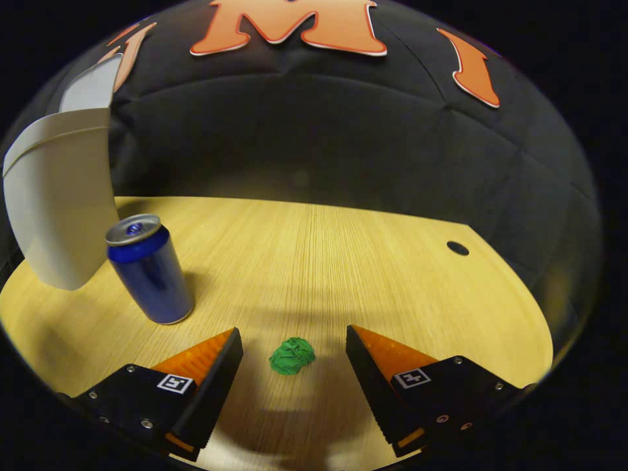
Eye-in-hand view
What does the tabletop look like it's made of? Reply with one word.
Wood
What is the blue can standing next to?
A white bin-like container
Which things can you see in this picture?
A drink can, a pale container, a crumpled green ball, a table, a dark fabric backdrop with orange letters, and two gripper fingers.
Quick one: depth of point <318, 373>?
15 cm
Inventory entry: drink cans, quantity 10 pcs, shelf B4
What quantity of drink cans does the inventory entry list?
10 pcs
Kindly provide the distance between the wooden desktop at <365, 261> and point <282, 300>.
15 cm
Which of these two is further from the camera: point <441, 348>, the wooden desktop at <365, 261>?
the wooden desktop at <365, 261>
Now determine: point <188, 144> or point <282, 300>, which is farther from the camera?
point <188, 144>
